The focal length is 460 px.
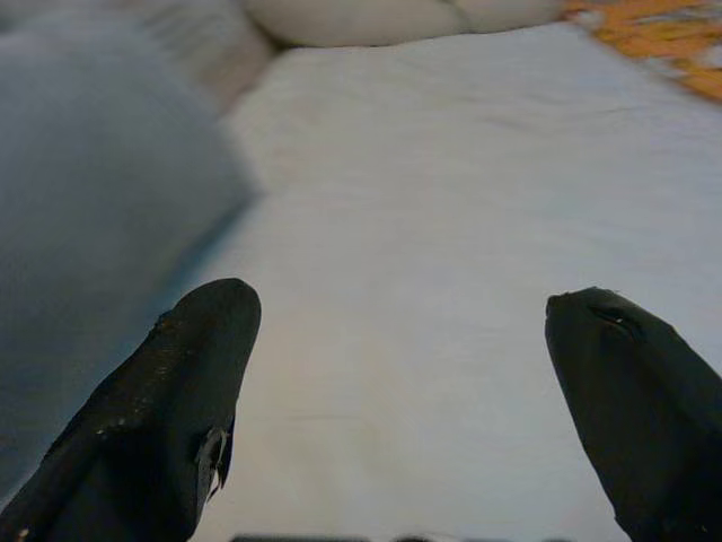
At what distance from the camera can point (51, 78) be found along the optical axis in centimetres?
33.1

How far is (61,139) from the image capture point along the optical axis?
0.32m

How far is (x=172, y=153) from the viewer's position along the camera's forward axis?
0.40m

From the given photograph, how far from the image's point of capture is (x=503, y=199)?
0.50 metres

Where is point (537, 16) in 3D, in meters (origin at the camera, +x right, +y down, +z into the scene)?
(0.394, -0.592, 1.047)

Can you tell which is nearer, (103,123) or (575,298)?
(575,298)

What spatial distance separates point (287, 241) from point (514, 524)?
31.4cm

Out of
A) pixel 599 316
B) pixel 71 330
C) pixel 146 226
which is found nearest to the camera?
pixel 599 316

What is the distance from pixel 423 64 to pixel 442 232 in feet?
1.87

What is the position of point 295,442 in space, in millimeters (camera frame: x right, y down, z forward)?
(-45, 108, 302)

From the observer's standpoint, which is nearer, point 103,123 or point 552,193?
point 103,123

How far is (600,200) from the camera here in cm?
49.0

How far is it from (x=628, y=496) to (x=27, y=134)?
37.4cm

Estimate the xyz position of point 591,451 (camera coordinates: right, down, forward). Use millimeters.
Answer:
(41, 32, 84)

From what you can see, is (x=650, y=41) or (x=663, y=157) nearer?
(x=663, y=157)

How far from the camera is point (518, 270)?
41.1 cm

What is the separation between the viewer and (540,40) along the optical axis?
96.4cm

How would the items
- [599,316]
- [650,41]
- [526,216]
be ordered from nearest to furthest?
[599,316] < [526,216] < [650,41]

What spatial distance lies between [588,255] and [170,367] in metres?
0.42

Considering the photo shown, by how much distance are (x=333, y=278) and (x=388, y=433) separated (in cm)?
15.7

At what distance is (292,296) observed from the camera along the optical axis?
401mm

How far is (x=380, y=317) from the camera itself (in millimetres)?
375

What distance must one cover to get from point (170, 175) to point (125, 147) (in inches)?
1.68
